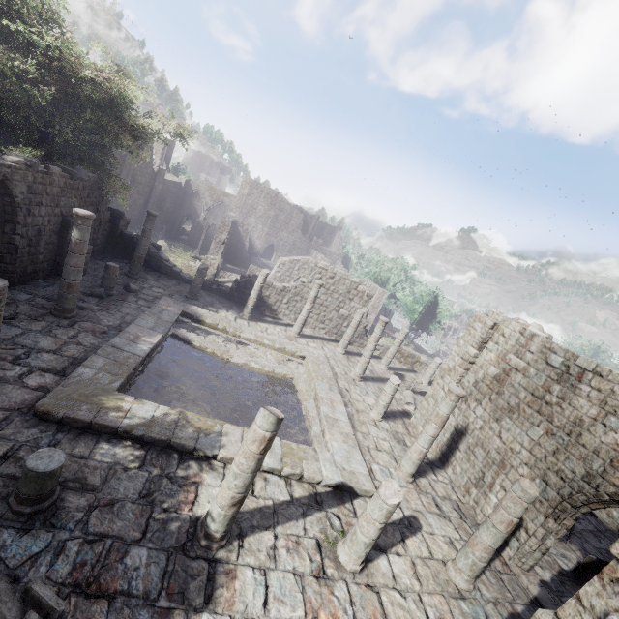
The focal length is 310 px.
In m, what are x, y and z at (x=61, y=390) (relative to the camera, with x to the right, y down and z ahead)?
(-6.41, 2.09, 8.00)

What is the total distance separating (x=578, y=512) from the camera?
9031 millimetres

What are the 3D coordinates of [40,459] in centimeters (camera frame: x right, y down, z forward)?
(-493, 275, 566)

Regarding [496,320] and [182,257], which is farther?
[182,257]

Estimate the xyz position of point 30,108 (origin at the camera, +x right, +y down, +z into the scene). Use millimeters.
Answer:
(-11171, -8035, 12391)

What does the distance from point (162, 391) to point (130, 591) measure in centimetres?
599

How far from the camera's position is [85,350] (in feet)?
33.6

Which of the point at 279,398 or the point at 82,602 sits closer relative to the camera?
the point at 82,602

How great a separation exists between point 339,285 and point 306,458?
14.7 m

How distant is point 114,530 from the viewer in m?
5.95

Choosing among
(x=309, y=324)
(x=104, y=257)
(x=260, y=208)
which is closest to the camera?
(x=104, y=257)

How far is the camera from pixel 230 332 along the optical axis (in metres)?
16.5

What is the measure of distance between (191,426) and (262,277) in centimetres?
1131

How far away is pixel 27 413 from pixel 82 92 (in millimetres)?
11917

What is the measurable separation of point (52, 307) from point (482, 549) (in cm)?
1596

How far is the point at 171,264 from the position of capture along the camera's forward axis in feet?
68.7

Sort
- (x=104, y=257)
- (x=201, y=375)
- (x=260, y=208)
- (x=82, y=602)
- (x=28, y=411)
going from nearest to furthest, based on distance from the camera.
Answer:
(x=82, y=602), (x=28, y=411), (x=201, y=375), (x=104, y=257), (x=260, y=208)

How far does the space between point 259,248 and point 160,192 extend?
53.8 ft

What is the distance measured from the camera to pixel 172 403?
33.4 ft

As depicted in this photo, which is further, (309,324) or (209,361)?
(309,324)

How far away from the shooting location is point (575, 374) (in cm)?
1025

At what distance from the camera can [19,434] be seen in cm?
692

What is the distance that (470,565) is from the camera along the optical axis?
8.09 m
